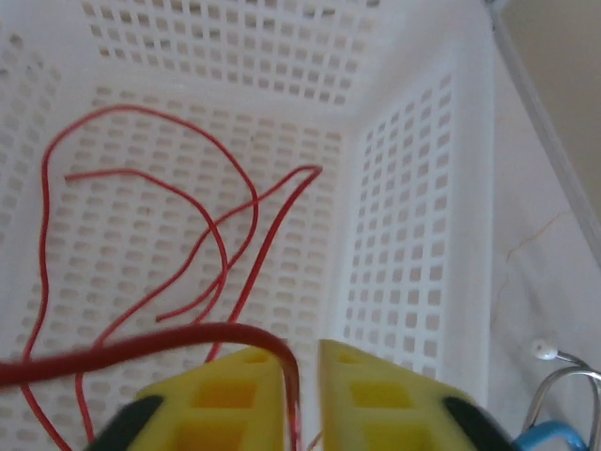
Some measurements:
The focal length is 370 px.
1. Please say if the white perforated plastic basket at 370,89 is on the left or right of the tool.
Right.
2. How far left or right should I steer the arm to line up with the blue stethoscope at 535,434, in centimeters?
Close to 13.5 cm right.
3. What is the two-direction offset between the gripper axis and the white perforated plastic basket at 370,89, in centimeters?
The in-plane displacement from the gripper axis to the white perforated plastic basket at 370,89 amounts to 4.2 cm right and 4.5 cm up.
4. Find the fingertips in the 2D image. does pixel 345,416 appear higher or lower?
Pixel 345,416 is lower in the 2D image.
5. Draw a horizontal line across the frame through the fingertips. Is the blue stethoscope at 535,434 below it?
Yes.
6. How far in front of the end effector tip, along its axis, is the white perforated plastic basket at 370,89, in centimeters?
The white perforated plastic basket at 370,89 is 17.4 cm ahead.
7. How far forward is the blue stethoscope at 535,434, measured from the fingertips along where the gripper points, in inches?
The blue stethoscope at 535,434 is 2.6 in ahead.
